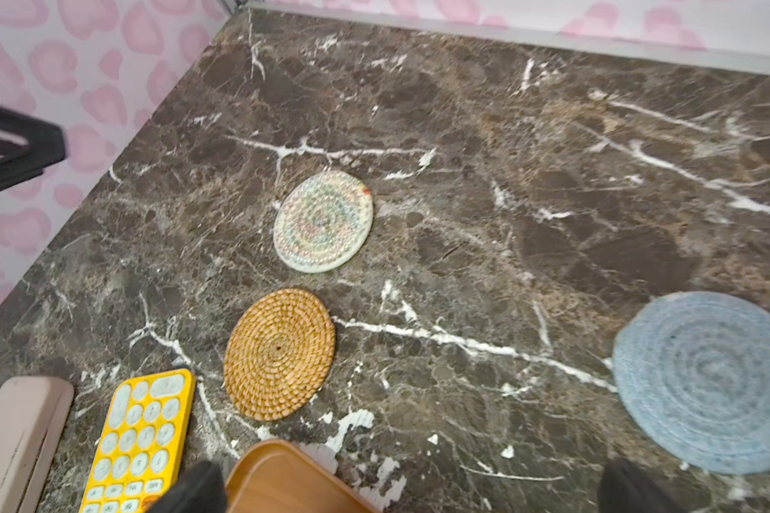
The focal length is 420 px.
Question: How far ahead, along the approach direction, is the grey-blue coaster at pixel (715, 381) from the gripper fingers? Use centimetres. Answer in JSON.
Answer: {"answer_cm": 13.4}

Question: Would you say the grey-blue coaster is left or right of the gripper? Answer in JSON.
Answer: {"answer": "right"}

